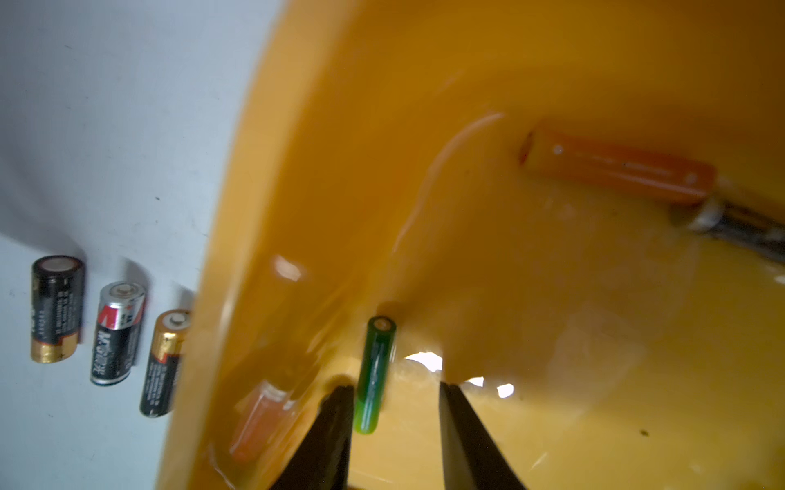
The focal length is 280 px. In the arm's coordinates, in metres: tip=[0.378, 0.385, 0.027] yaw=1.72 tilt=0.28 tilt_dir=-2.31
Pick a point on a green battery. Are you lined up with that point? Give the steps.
Green battery: pixel (375, 373)
Spot straight below the gripper: (399, 374)
Gap right in the picture ≈ -0.008 m
Gap up in the picture ≈ 0.005 m
Picture right, in the arm's axes = (cos(yaw), sin(yaw)) = (cos(1.72), sin(1.72)) = (-0.149, 0.989)
Picture up, in the arm's axes = (-sin(yaw), cos(yaw)) = (-0.989, -0.149)
Move = gap right × picture right + gap up × picture up = -0.008 × (-0.149, 0.989) + 0.005 × (-0.989, -0.149) = (-0.004, -0.009) m
Target = tip + move = (0.378, 0.385) + (-0.004, -0.009) = (0.374, 0.376) m
Length of the move = √((-0.004)² + (-0.009)²) = 0.010 m
Lined up (within 0.02 m)? 0.010 < 0.02, so yes
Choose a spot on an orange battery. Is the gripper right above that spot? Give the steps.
Orange battery: pixel (615, 170)
Spot straight below the gripper: (399, 374)
Gap right in the picture ≈ 0.057 m
Gap up in the picture ≈ 0.072 m
Picture right, in the arm's axes = (cos(yaw), sin(yaw)) = (cos(1.72), sin(1.72)) = (-0.149, 0.989)
Picture up, in the arm's axes = (-sin(yaw), cos(yaw)) = (-0.989, -0.149)
Move = gap right × picture right + gap up × picture up = 0.057 × (-0.149, 0.989) + 0.072 × (-0.989, -0.149) = (-0.080, 0.046) m
Target = tip + move = (0.378, 0.385) + (-0.080, 0.046) = (0.298, 0.431) m
Length of the move = √((-0.080)² + 0.046²) = 0.092 m
Lined up (within 0.02 m)? 0.092 ≥ 0.02, so no
